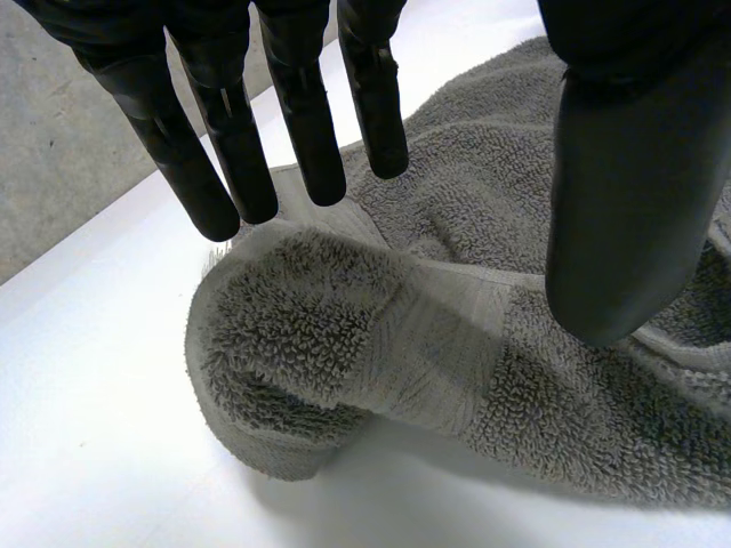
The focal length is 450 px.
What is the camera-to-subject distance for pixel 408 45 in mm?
617

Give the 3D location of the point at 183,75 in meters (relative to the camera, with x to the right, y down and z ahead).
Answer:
(-0.265, -0.293, 0.644)

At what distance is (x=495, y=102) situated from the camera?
29.8 centimetres

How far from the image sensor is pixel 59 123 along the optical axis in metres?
0.571

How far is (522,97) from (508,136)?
0.075 m

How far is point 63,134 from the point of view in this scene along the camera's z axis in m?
0.576

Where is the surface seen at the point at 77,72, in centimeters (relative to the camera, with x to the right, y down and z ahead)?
(-37.1, -26.3, 56.9)

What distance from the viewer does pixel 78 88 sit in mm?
574

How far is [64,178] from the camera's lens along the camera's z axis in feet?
1.935

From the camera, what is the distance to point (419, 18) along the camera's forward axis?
682 mm

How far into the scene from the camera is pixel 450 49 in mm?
556

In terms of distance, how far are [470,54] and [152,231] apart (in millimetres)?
419

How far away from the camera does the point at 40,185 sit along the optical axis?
1.889ft

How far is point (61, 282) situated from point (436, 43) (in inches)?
21.27

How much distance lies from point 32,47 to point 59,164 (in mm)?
138

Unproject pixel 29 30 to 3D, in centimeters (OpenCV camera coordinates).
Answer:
(-40.1, -29.5, 53.0)

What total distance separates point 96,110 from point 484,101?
0.537 meters

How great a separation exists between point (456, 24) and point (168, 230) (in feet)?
1.532
